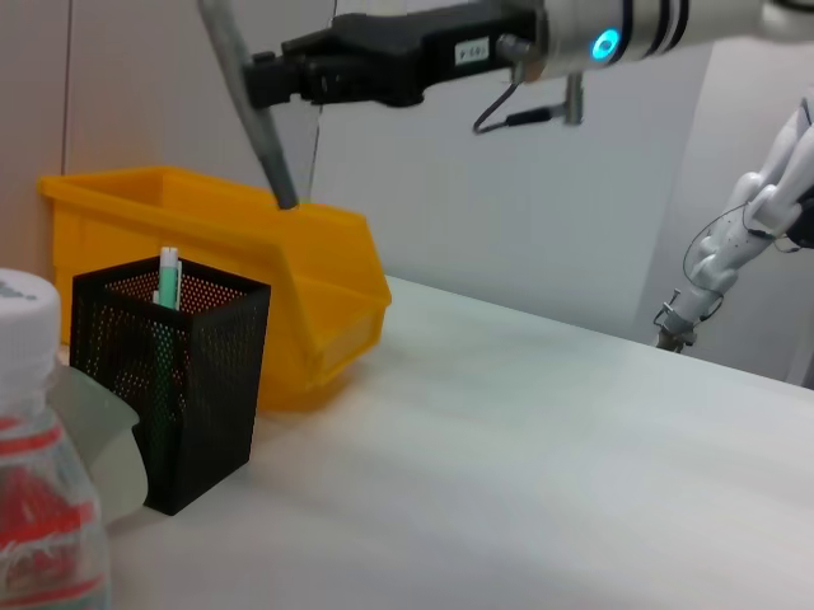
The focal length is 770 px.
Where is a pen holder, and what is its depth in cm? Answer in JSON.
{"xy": [185, 367], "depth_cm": 36.8}
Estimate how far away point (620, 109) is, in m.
0.817
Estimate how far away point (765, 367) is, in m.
2.506
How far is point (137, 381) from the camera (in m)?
0.380
